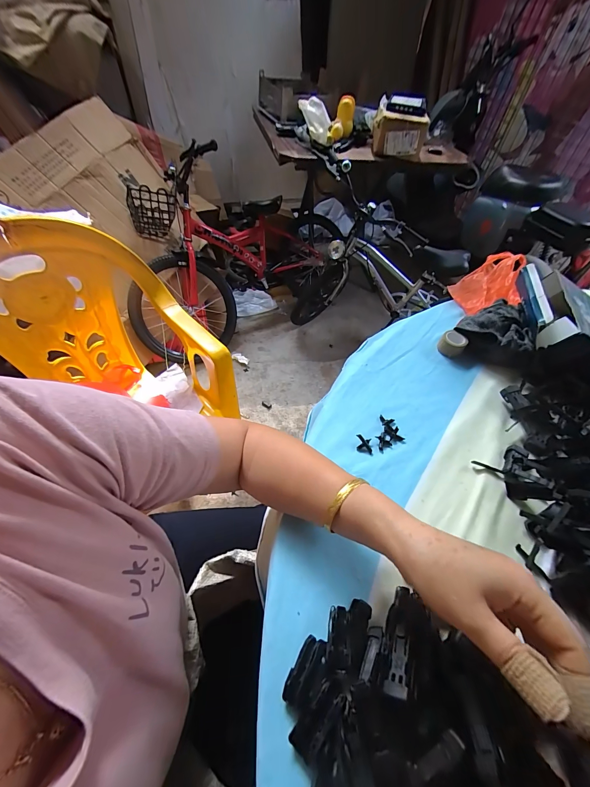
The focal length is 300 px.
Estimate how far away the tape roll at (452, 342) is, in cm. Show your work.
Endpoints: (459, 332), (443, 356)
Physical span ≈ 4.4 cm
Span in the image = √((459 − 443)² + (356 − 332)²) = 29 px
Distance from the camera = focal length × physical span ÷ span in the image = 300 × 4.4 ÷ 29 = 45.5 cm
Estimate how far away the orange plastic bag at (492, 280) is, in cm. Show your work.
Endpoints: (447, 290), (518, 274)
Physical span ≈ 13.3 cm
Span in the image = √((518 − 447)² + (290 − 274)²) = 73 px
Distance from the camera = focal length × physical span ÷ span in the image = 300 × 13.3 ÷ 73 = 54.7 cm
